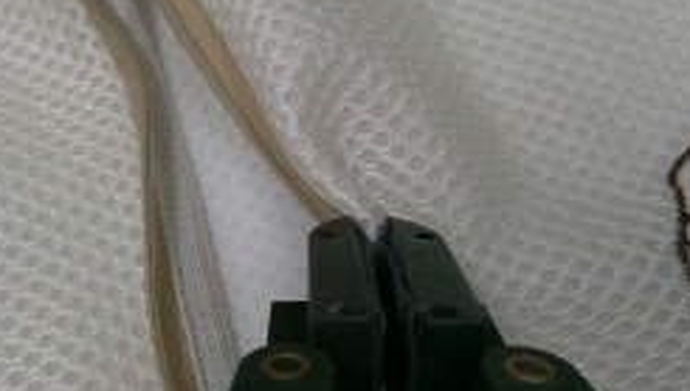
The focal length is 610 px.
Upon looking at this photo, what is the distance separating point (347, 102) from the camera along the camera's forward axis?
11.4 cm

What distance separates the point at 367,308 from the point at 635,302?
2.05 inches

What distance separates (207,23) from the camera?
0.124m

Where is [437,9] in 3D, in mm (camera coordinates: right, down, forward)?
(20, -39, 133)

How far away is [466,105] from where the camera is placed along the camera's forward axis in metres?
0.117

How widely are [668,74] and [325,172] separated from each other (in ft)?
0.267

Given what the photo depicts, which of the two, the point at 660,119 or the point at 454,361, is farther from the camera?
the point at 660,119

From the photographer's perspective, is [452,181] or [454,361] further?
[452,181]

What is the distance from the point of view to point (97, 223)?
0.105 m

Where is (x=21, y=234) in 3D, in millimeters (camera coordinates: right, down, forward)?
(-56, 7, 102)

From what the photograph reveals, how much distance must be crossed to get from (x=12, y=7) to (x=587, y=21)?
128 mm

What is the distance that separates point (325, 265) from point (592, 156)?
7.3cm

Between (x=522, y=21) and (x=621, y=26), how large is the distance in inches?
0.85

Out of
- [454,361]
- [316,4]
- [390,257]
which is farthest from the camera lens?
[316,4]

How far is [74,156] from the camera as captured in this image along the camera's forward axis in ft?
0.368

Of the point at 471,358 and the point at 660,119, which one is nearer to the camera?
the point at 471,358

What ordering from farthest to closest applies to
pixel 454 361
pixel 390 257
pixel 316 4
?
1. pixel 316 4
2. pixel 390 257
3. pixel 454 361

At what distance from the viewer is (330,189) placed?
0.109 metres

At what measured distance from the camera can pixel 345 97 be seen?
0.114 metres

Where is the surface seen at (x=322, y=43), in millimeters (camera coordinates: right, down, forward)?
(-4, -28, 116)

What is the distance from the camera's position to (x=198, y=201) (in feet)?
0.374

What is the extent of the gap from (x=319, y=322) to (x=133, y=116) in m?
0.065

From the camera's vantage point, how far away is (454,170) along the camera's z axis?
0.108m
